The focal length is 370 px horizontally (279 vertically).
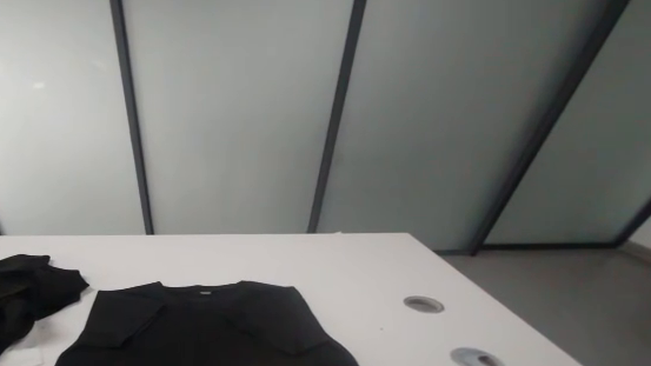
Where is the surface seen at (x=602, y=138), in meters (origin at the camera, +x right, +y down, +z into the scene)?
(1.366, -0.226, 2.774)

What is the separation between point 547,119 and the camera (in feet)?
8.479

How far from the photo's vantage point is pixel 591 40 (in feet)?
7.664

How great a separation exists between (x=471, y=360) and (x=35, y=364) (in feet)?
2.246

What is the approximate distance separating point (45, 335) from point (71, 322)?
56mm

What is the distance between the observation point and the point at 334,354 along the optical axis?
541mm

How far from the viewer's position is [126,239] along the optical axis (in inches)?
37.21

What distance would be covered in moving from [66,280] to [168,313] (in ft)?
0.821

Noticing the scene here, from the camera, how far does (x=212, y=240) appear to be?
3.266 feet

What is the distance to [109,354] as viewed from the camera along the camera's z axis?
439 millimetres

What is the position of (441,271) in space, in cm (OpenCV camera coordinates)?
(26.1, 27.0, 94.5)

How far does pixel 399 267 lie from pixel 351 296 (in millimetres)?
214

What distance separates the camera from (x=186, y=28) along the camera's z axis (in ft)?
5.873

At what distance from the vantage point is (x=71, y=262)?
0.729 m

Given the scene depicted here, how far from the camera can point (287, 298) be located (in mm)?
696

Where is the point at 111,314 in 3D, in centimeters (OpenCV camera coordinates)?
(-37.1, 29.8, 54.9)
